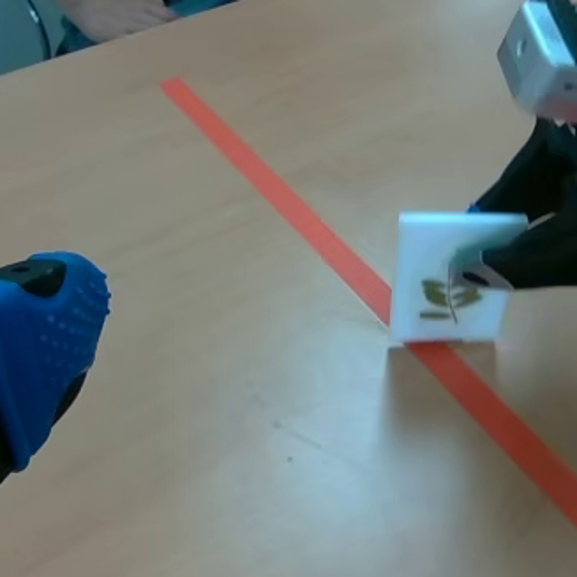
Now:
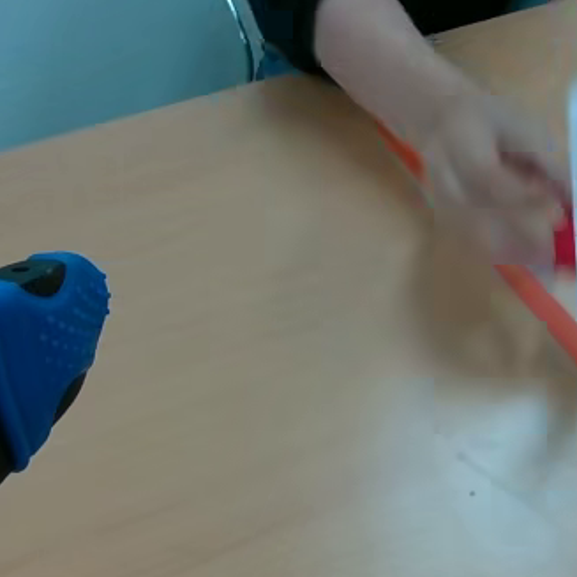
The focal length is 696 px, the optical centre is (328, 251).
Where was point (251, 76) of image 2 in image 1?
[48, 52]
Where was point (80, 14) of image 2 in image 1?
out of view
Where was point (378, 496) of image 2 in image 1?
[195, 479]
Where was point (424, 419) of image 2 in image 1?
[236, 394]
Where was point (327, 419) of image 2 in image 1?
[136, 408]
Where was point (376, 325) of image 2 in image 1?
[183, 305]
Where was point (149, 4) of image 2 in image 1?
out of view
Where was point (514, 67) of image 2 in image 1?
[308, 33]
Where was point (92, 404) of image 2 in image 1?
out of view
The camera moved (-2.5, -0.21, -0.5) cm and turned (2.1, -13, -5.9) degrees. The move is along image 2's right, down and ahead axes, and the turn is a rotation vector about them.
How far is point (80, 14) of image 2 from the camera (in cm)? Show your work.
In image 1: out of view, so can't triangulate
Depth ~ 101.4 cm
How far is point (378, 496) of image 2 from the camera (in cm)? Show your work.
In image 1: (195, 479)
Lens distortion: small
Corrected for the turn = (195, 479) rotated by (-2.1, 13, 5.9) degrees = (330, 496)
Shift in x = 330 - 378 = -48 px
Pixels from centre = 330 - 328 = 2 px
Depth = (focal length * move right - pixels from centre * move ahead) / shift = (696 * (-2.5) - 2 * (-0.5)) / (-48) = (-1740 - (-1)) / (-48) = -1739 / (-48) = 36.2 cm
